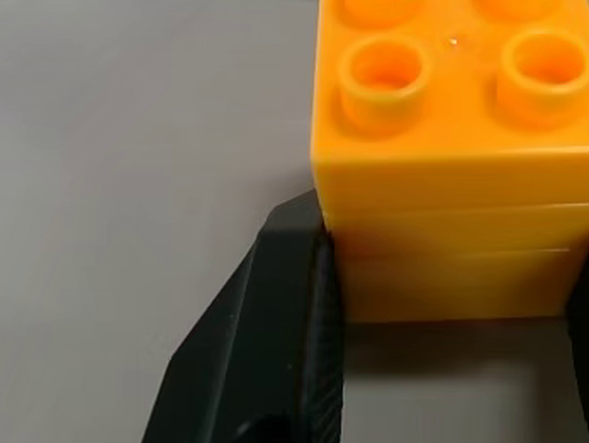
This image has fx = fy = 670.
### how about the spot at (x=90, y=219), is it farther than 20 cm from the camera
no

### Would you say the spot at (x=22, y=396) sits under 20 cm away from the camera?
yes

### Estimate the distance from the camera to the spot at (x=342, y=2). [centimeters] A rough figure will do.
8

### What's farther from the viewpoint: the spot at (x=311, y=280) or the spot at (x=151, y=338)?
spot at (x=151, y=338)

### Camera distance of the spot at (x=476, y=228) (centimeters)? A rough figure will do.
8

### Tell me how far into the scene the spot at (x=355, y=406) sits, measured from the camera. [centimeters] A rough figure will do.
9

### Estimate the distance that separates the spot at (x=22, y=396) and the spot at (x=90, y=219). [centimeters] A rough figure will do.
3

